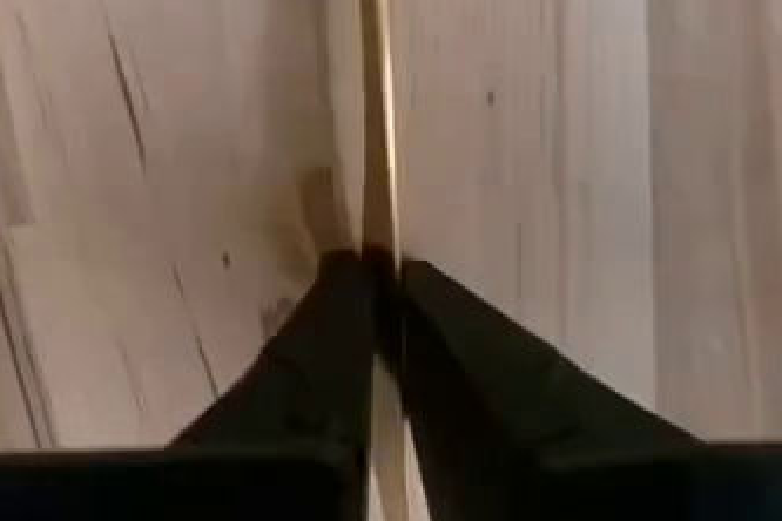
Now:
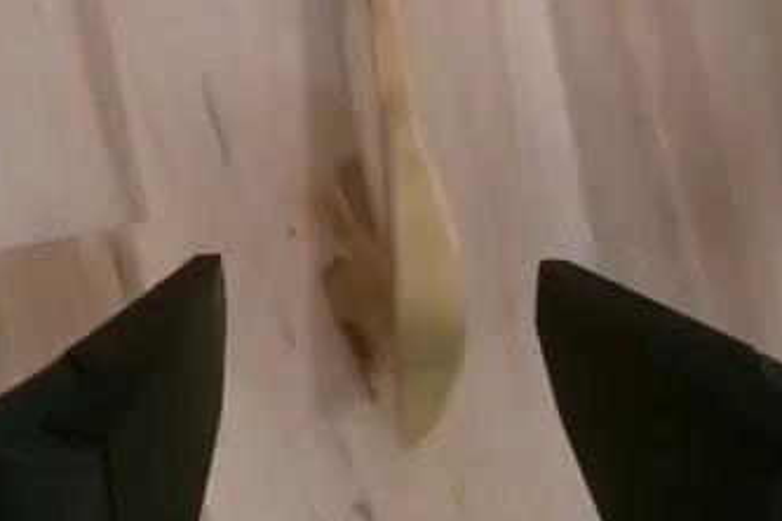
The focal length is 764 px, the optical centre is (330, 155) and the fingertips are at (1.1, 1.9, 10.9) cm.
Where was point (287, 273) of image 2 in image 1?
[216, 309]
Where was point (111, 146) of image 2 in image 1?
out of view
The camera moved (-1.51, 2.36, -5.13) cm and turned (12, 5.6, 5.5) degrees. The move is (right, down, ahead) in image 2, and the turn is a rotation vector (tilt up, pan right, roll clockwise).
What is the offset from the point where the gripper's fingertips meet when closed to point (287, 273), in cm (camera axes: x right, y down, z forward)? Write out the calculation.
Match in image 1: (216, 309)
Lens distortion: small
Without the rotation = (216, 309) rotated by (-12, -5.6, -5.5) degrees = (152, 506)
Disparity in y = 506 - 273 = 233 px
Pixels from centre = 506 - 155 = 351 px
Depth = (focal length * move down - pixels from centre * move ahead) / disparity = (764 * 2.36 - 351 * (-5.13)) / 233 = (1803.04 - (-1800.63)) / 233 = 3603.67 / 233 = 15.5 cm
Right of the camera = (x - centre x) * depth / focal length = (287 - 330) * 15.5 / 764 = -0.9 cm
Down from the camera = (y - centre y) * depth / focal length = (273 - 155) * 15.5 / 764 = 2.4 cm
Offset = (right, down, depth) - fingertips = (-0.9, 2.4, 15.5) - (1.1, 1.9, 10.9) = (-2.0, 0.5, 4.6) cm
Between the fingers? no
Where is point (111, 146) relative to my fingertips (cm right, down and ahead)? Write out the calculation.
Match in image 1: out of view, so can't triangulate
Depth ~ 15.1 cm
Right of the camera = (x - centre x) * depth / focal length = (111 - 330) * 15.1 / 764 = -4.3 cm
Down from the camera = (y - centre y) * depth / focal length = (146 - 155) * 15.1 / 764 = -0.2 cm
Offset = (right, down, depth) - fingertips = (-4.3, -0.2, 15.1) - (1.1, 1.9, 10.9) = (-5.4, -2.1, 4.2) cm
Between the fingers? no
